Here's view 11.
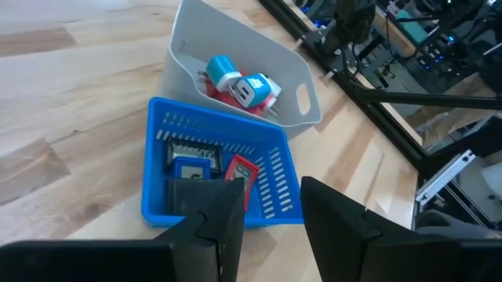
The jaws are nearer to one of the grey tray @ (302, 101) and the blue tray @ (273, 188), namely the blue tray.
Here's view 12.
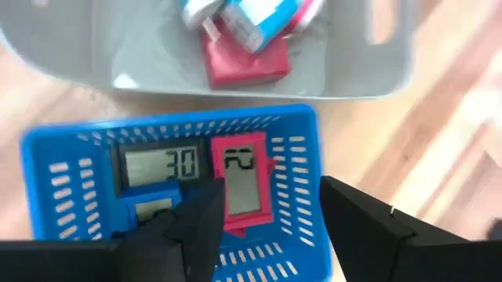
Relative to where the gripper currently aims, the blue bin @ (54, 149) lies 11 cm left and 1 cm up.
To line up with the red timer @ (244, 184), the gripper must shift left.
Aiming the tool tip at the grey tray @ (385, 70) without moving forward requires 7 cm right and 4 cm up.
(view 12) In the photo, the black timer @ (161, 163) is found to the left of the gripper.
